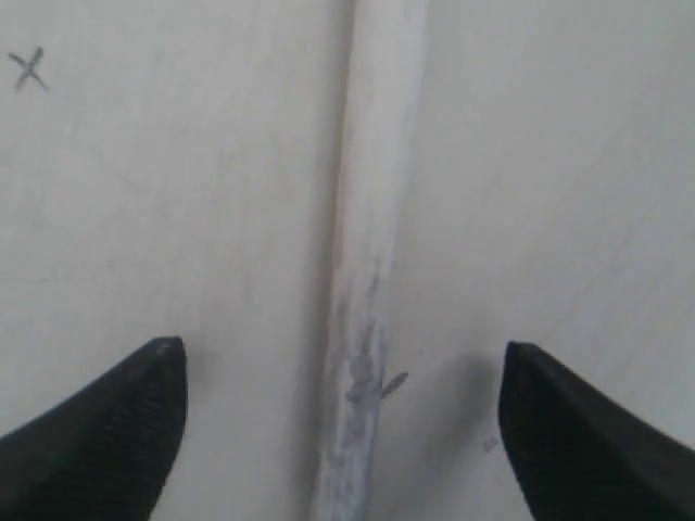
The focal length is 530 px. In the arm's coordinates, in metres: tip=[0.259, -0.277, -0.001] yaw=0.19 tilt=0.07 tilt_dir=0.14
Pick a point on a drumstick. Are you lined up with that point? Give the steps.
Drumstick: pixel (369, 272)
Where the gripper would land: (352, 379)
Offset right in the image: about 0.004 m
Offset up in the image: about 0.025 m
Image right, in the arm's axes = (cos(yaw), sin(yaw)) = (cos(0.19), sin(0.19)) = (0.982, 0.189)
Image up, in the arm's axes = (-sin(yaw), cos(yaw)) = (-0.189, 0.982)
Move = offset right * image right + offset up * image up = 0.004 * (0.982, 0.189) + 0.025 * (-0.189, 0.982) = (-0.001, 0.025) m
Target = tip + move = (0.259, -0.277) + (-0.001, 0.025) = (0.258, -0.252) m
Distance to move = sqrt((-0.001)^2 + 0.025^2) = 0.025 m
Lined up (within 0.02 m)? 0.025 >= 0.02, so no
